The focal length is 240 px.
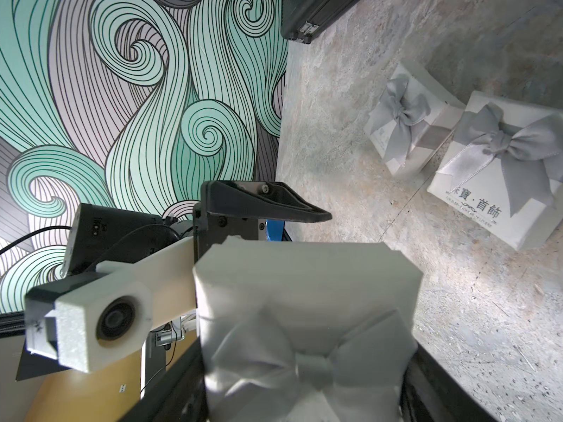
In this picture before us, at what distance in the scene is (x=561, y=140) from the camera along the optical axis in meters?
0.113

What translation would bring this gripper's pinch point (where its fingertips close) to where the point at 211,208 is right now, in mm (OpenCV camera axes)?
(-54, -51, 66)

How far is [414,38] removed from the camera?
0.780 feet

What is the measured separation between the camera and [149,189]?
67.6 centimetres

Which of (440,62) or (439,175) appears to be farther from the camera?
(440,62)

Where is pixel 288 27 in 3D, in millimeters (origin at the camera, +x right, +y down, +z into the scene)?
(13, -292, 402)

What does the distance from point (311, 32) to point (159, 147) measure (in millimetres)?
457

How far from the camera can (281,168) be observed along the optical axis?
0.634 m

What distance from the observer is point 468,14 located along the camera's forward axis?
18.8cm

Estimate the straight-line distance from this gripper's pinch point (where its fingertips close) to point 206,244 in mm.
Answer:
104

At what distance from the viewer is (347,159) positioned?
0.352m

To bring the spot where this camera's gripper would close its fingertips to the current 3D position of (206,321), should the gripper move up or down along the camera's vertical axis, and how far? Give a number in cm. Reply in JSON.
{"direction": "up", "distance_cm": 1.9}

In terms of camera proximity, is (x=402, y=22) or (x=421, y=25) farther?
(x=402, y=22)

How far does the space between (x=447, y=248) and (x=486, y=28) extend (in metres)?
0.173

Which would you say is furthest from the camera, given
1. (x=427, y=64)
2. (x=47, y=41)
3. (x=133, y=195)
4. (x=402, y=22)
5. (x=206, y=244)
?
(x=133, y=195)

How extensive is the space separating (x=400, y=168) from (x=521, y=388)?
0.584ft

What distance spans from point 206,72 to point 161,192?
1.051ft

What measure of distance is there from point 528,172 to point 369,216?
187 millimetres

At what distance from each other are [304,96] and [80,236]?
43.8cm

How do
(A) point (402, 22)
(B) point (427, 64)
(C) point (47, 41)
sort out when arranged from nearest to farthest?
(B) point (427, 64), (A) point (402, 22), (C) point (47, 41)

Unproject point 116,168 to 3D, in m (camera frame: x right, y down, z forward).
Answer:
(-0.413, -0.101, 0.633)

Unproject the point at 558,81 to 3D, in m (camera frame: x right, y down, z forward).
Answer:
(0.179, -0.078, 0.138)

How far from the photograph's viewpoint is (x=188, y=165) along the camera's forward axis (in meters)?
0.677

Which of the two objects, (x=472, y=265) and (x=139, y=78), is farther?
(x=139, y=78)

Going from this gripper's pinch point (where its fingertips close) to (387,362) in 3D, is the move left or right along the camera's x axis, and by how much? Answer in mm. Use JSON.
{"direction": "right", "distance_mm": 23}

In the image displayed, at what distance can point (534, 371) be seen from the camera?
153mm

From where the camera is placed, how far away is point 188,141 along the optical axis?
2.144 feet
